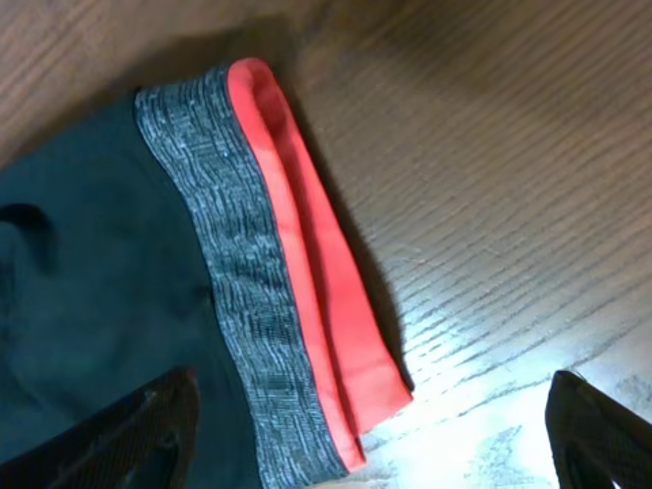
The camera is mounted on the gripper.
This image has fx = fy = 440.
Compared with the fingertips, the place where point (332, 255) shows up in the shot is higher.
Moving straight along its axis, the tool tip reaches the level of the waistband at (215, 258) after 10.2 cm.
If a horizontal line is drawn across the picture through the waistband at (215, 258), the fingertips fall below it.
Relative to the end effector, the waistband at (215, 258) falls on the left.
